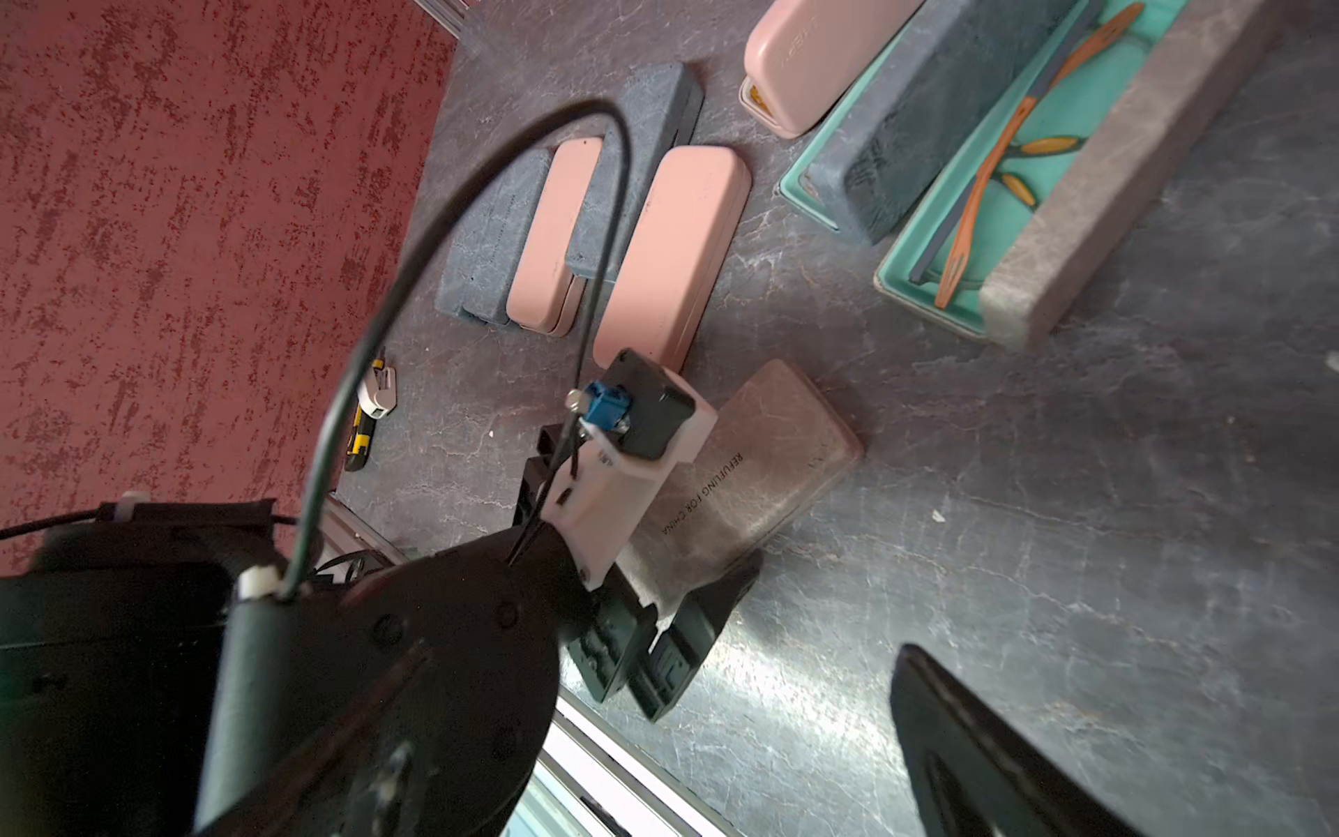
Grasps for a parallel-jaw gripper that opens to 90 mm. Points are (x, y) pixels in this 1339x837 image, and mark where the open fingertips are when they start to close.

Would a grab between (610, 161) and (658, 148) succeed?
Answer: Yes

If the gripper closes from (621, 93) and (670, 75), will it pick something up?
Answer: No

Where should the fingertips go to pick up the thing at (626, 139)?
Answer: [[605, 183], [652, 160]]

